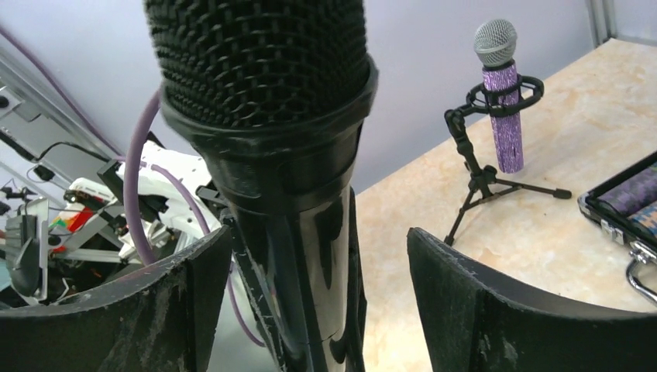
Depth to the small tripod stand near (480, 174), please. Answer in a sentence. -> The distance between the camera and the small tripod stand near (480, 174) comes out to 53.3 cm.
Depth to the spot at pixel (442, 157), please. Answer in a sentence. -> The distance between the camera and the spot at pixel (442, 157) comes out to 72.3 cm.
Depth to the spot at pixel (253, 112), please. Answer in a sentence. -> The distance between the camera and the spot at pixel (253, 112) comes out to 6.3 cm.
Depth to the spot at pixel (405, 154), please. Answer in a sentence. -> The distance between the camera and the spot at pixel (405, 154) comes out to 81.8 cm.
